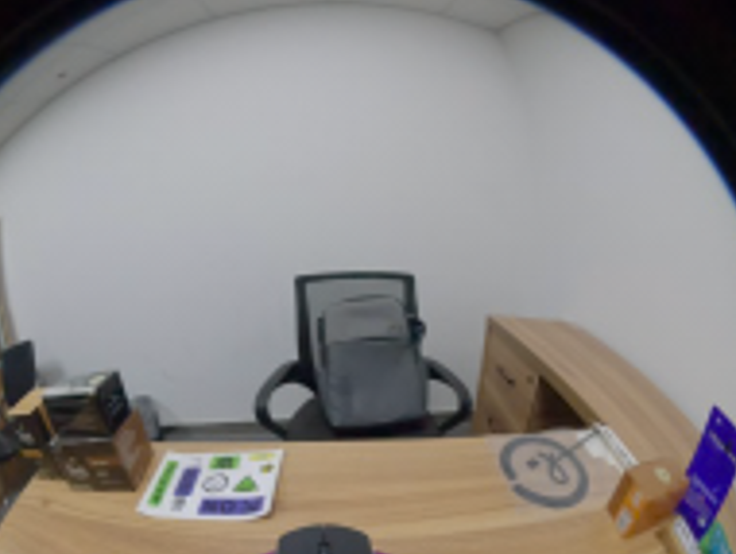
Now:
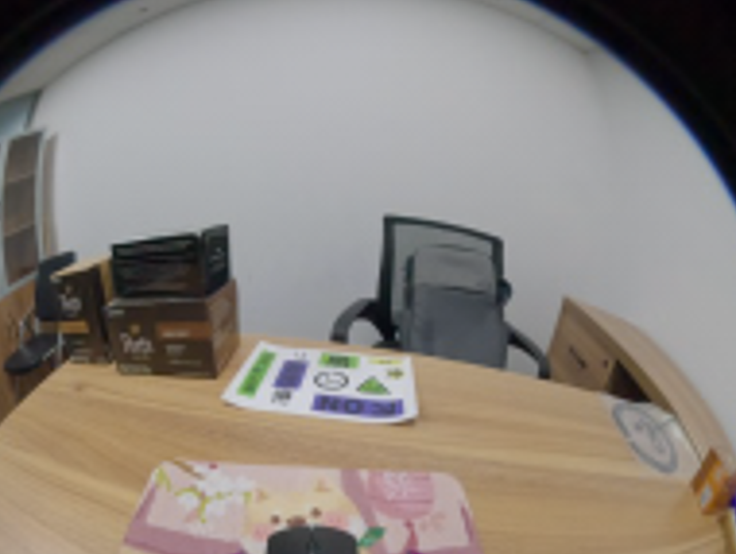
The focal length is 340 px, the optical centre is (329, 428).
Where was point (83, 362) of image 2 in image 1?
[45, 478]
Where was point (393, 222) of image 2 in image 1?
[304, 282]
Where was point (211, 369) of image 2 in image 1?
[129, 485]
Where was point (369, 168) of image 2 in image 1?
[283, 225]
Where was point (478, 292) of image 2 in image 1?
[389, 338]
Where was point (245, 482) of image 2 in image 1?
out of view
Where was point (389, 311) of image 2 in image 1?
[311, 369]
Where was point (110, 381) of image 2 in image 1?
[65, 497]
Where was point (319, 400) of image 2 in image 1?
[204, 504]
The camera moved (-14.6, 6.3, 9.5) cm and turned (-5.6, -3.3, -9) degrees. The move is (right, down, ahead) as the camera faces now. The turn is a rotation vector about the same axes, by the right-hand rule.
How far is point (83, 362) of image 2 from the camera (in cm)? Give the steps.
In image 1: (45, 478)
Lens distortion: too large to triangulate
Estimated depth ≈ 40.0 cm
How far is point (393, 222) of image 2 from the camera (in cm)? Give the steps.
In image 1: (304, 282)
Lens distortion: too large to triangulate
Estimated depth ≈ 94.9 cm
